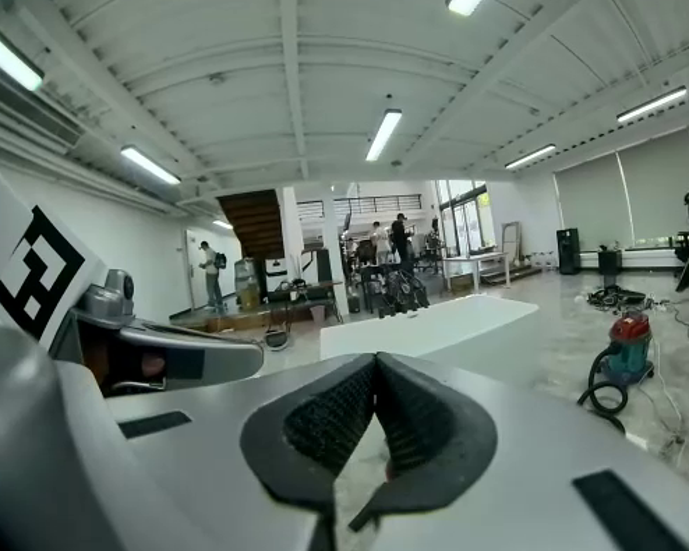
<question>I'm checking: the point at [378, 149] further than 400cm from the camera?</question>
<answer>No</answer>
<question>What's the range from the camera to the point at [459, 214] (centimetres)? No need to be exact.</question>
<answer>About 491cm</answer>
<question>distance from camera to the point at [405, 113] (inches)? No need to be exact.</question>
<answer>About 90in</answer>
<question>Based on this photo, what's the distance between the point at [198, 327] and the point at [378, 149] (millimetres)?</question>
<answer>About 4532mm</answer>
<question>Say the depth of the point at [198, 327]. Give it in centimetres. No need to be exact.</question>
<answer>About 383cm</answer>
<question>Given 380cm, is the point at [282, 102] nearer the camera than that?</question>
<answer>Yes</answer>
